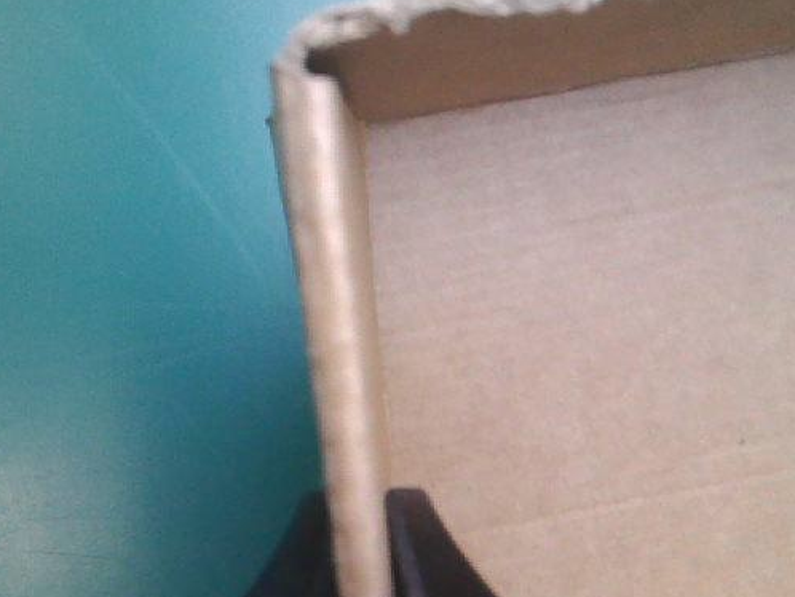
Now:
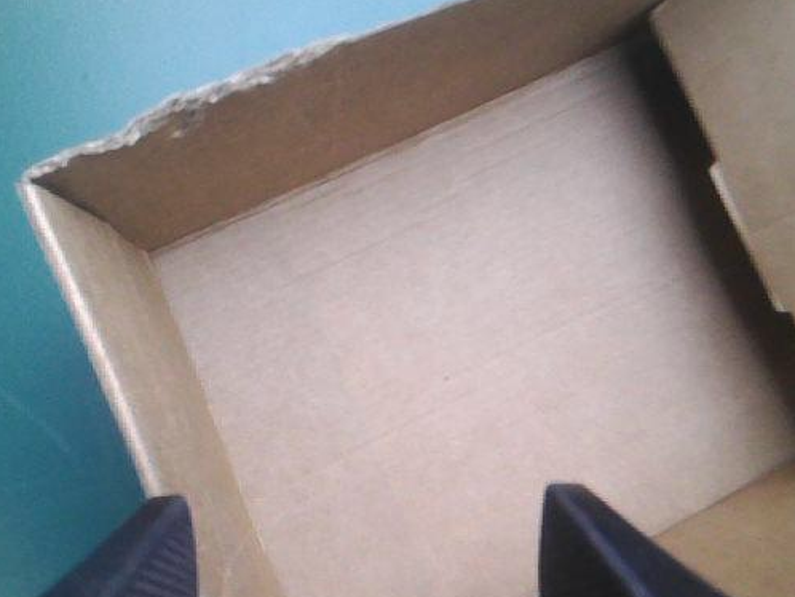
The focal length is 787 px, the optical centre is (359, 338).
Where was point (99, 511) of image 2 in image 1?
[224, 358]
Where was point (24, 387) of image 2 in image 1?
[173, 201]
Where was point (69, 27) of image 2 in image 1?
out of view
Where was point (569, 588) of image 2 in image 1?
on the gripper
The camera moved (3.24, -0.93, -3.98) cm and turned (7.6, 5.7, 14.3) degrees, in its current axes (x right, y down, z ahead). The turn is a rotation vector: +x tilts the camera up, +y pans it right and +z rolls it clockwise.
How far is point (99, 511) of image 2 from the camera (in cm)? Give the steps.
Match in image 1: (224, 358)
Lens distortion: small
Without the rotation = (224, 358) rotated by (-7.6, -5.7, -14.3) degrees = (163, 508)
Parallax in x = 163 - 99 = 64 px
Pixels from centre = 163 - 359 = -196 px
Depth = (focal length · move right - pixels from centre · move ahead) / parallax = (787 · 3.24 - (-196) · (-3.98)) / 64 = (2549.88 - 780.08) / 64 = 1769.8 / 64 = 27.7 cm
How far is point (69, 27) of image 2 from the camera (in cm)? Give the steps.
Match in image 1: out of view, so can't triangulate
Depth by eye ≈ 29.4 cm
